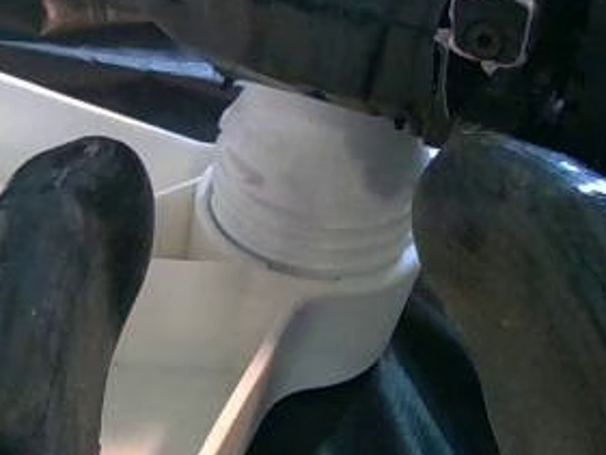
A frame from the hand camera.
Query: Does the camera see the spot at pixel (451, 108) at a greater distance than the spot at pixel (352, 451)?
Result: no
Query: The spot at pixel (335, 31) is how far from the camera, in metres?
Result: I'd estimate 0.131 metres.
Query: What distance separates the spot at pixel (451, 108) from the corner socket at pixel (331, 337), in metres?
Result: About 0.069 metres, straight-line.
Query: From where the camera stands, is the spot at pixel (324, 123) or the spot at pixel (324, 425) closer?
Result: The spot at pixel (324, 123) is in front.
